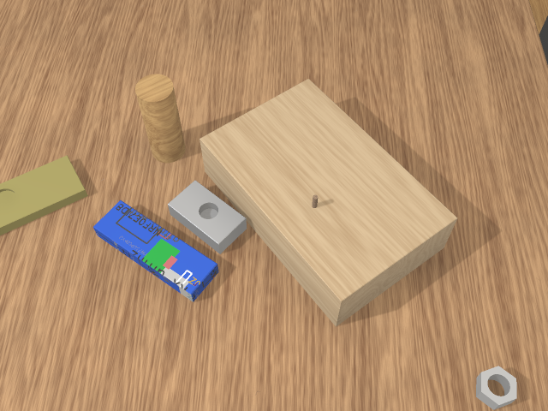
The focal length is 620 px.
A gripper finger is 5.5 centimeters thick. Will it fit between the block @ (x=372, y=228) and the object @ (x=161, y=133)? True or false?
False.

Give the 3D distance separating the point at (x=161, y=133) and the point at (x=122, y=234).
9.6 centimeters.

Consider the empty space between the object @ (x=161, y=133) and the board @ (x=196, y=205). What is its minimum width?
4.1 centimeters.

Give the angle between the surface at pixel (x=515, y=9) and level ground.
0 degrees.

